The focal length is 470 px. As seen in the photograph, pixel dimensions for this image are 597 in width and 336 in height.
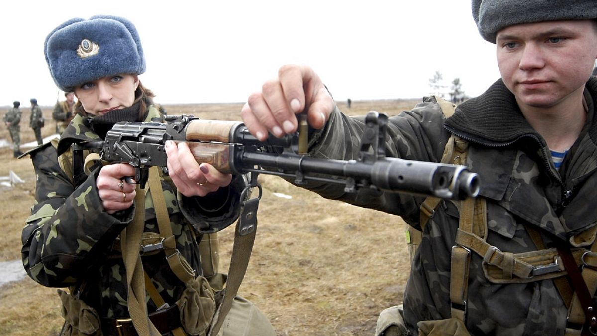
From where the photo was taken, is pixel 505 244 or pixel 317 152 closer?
pixel 317 152

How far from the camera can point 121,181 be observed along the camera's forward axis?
250 centimetres

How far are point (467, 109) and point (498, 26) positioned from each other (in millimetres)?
403

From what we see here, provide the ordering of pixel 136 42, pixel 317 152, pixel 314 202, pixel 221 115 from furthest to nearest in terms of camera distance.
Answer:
pixel 221 115, pixel 314 202, pixel 136 42, pixel 317 152

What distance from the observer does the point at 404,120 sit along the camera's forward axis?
2289mm

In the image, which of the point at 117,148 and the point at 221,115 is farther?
the point at 221,115

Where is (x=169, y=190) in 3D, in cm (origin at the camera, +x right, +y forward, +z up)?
(-79, 287, -14)

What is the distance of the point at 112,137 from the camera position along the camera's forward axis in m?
2.69

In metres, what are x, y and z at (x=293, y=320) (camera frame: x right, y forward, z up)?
(-0.06, 5.47, -1.79)

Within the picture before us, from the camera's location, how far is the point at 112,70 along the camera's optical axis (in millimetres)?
2922

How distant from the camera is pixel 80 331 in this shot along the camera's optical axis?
2.74 metres

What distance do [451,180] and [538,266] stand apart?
92cm

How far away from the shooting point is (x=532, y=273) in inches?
79.0

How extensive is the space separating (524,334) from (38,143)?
83.9ft

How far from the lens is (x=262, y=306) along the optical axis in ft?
19.3

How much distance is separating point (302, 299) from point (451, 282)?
13.6 feet

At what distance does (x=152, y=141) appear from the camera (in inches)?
96.0

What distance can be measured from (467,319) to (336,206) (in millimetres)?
7781

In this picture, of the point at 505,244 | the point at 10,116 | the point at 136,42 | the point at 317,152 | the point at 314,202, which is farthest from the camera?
the point at 10,116

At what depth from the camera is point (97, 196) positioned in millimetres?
2436

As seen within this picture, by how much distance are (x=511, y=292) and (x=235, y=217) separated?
4.74 ft

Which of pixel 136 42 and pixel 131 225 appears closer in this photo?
pixel 131 225

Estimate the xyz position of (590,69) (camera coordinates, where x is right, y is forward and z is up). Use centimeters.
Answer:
(129, 206, 43)
